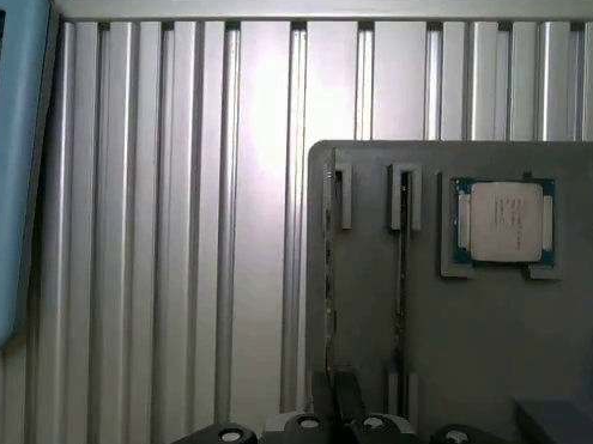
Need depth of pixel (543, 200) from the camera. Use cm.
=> 24.9 cm, roughly.
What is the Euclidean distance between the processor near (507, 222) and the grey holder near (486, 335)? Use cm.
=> Close to 6.6 cm.
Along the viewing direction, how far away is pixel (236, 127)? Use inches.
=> Pixel (236, 127) sits about 11.1 in away.
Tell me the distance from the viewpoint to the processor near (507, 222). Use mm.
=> 250 mm from the camera.
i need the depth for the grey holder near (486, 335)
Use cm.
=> I'd say 26.5 cm.
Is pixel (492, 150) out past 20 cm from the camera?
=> Yes.
